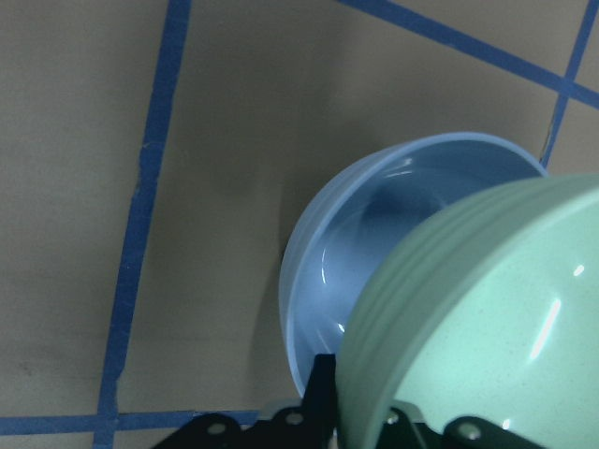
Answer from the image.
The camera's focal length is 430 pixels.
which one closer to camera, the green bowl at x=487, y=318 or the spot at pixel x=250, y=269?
Of the green bowl at x=487, y=318 and the spot at pixel x=250, y=269, the camera is closer to the green bowl at x=487, y=318.

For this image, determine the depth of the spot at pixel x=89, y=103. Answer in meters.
The camera is separated from the spot at pixel x=89, y=103 by 0.189 meters.

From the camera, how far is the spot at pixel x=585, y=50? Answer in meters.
Seen from the camera, the spot at pixel x=585, y=50 lies at a depth of 0.280 meters.

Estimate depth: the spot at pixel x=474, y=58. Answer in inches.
The depth of the spot at pixel x=474, y=58 is 9.9 inches.

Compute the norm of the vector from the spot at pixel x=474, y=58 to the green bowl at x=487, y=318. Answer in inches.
Straight-line distance, the spot at pixel x=474, y=58 to the green bowl at x=487, y=318: 6.3 inches.

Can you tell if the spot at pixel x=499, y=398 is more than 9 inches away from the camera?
nope

